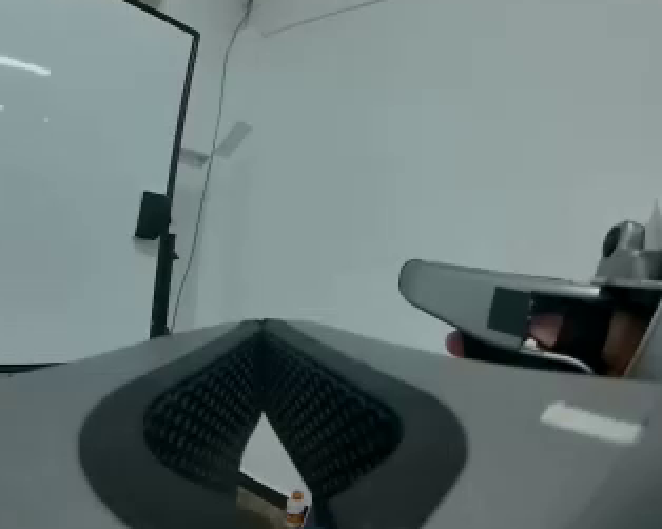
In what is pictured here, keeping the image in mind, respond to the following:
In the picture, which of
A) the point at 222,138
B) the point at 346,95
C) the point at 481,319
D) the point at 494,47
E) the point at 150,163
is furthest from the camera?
the point at 222,138

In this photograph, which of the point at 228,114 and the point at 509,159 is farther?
the point at 228,114

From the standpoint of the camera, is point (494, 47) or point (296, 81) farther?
point (296, 81)

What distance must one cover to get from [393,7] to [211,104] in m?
0.892

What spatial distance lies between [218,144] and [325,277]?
0.737 metres

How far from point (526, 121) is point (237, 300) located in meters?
1.302

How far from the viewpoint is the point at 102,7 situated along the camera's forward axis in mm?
436

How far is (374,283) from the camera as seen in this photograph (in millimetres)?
1154

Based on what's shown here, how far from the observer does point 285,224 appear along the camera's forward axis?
1277 mm

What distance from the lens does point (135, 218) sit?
649 mm

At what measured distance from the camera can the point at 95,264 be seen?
0.592 meters

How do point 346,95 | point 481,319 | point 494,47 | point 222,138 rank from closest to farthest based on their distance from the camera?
point 481,319
point 494,47
point 346,95
point 222,138

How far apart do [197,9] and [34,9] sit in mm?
928

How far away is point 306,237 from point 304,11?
41.09 inches

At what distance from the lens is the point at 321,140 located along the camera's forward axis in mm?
1186

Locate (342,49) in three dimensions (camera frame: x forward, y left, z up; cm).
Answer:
(111.0, -8.0, 86.5)

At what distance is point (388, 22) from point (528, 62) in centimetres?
54.8

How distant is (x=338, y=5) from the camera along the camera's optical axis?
1.090 metres

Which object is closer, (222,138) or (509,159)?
(509,159)

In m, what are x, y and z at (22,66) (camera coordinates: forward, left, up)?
(0.351, 0.595, 0.348)

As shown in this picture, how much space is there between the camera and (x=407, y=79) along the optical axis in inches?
40.63

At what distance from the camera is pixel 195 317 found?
1.386 m

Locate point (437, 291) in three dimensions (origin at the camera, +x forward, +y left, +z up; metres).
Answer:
(0.155, -0.050, -0.014)
